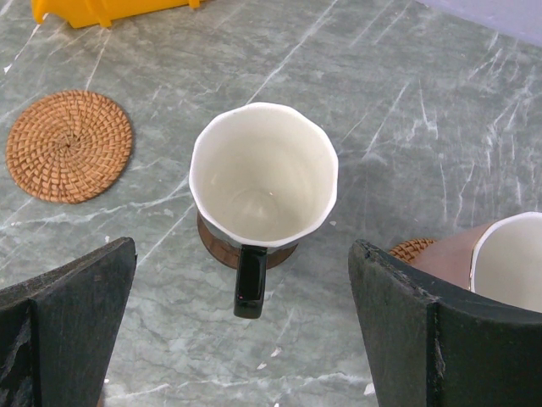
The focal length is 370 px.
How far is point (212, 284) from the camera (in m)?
0.298
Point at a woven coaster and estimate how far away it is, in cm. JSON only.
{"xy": [70, 133], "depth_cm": 32.2}
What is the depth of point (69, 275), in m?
0.100
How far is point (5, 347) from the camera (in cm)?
7.3
